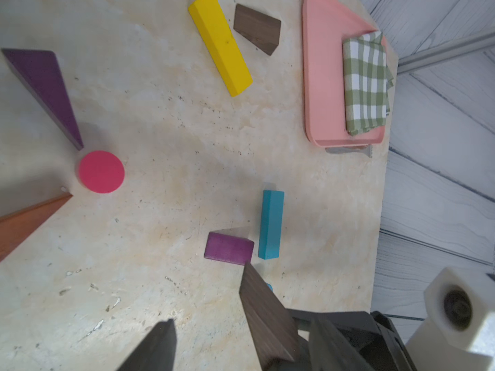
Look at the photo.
- Is the reddish-brown wedge at pixel (6,232)'s center x pixel coordinate greater than the pink cylinder at pixel (101,171)'s?
A) yes
B) no
- B
- Imagine showing someone this image flipped left-to-right; which object would they see farther left, the teal bar or the reddish-brown wedge at pixel (6,232)?
A) the reddish-brown wedge
B) the teal bar
- B
- If the wrist camera rolled 180 degrees about its lens axis, on which side of the teal bar would the purple wedge at pixel (46,90) appear, right or left?
A) left
B) right
- B
- Which half of the picture would contain the pink cylinder at pixel (101,171), right or left, after a flip that keeps the left and right edges where they are?
A) left
B) right
- A
- To tow the purple wedge at pixel (46,90) closer to the centre of the photo, which side of it should the rope be tied to, left or right?
A) left
B) right
- B
